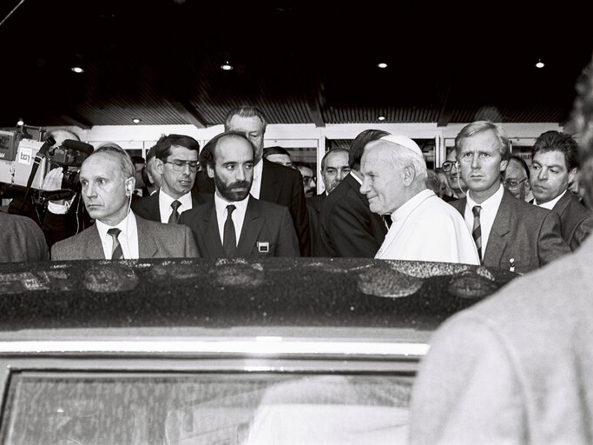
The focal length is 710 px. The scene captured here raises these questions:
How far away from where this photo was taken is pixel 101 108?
611 inches

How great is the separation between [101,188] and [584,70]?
279cm

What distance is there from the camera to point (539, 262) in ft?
10.1

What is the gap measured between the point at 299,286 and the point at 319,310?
5.3 inches

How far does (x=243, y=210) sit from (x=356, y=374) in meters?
2.59

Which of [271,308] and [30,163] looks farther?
[30,163]

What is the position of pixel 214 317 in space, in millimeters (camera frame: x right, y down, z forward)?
(-137, 158, 1172)

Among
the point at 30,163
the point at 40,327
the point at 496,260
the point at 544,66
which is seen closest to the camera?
the point at 40,327

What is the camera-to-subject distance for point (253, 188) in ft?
14.6

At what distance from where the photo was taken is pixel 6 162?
411cm

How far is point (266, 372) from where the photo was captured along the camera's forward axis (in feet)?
3.65

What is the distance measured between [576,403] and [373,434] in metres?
0.54

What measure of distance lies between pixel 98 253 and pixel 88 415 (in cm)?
204

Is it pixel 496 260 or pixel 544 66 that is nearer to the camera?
pixel 496 260

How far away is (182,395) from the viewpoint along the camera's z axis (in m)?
1.15

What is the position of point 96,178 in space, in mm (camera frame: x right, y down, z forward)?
(-930, -204, 3297)

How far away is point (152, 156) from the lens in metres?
4.92

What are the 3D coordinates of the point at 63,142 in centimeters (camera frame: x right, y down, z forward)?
(-139, -48, 424)

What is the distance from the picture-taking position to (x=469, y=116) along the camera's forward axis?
52.1ft

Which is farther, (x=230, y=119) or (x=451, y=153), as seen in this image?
(x=451, y=153)

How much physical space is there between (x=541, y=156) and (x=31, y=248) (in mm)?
2841

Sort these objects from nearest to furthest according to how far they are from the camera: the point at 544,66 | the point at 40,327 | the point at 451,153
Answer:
the point at 40,327
the point at 451,153
the point at 544,66

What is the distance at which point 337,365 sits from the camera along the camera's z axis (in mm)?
1110
